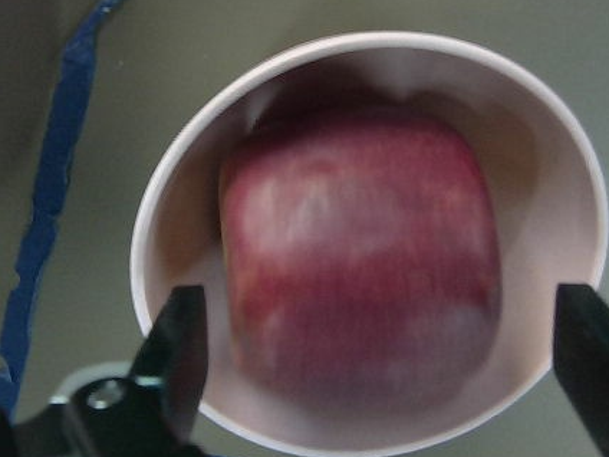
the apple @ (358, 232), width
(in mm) It's about 65mm across.
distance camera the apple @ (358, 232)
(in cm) Close to 15.3cm.
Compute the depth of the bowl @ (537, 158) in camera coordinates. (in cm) 18.0cm, roughly.
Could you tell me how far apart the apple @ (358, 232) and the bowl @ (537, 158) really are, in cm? 5.8cm
